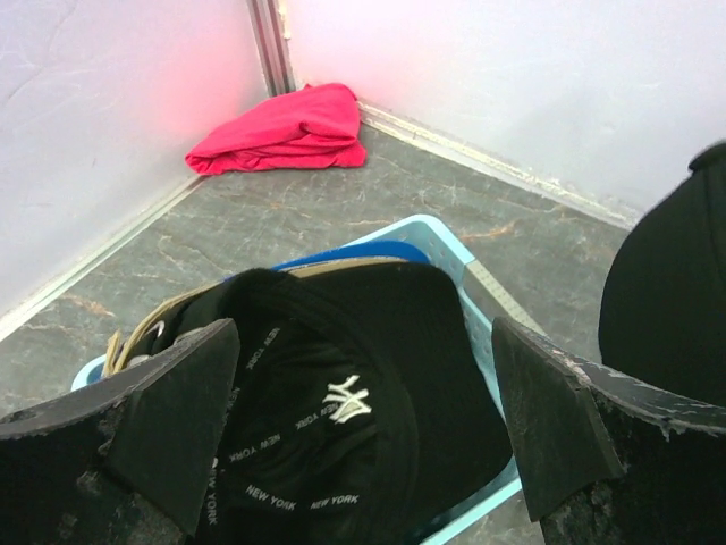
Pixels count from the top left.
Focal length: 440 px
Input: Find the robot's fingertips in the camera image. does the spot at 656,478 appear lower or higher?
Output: lower
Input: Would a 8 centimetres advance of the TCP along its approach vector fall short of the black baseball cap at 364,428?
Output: no
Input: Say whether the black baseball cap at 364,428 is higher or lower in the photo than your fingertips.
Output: lower
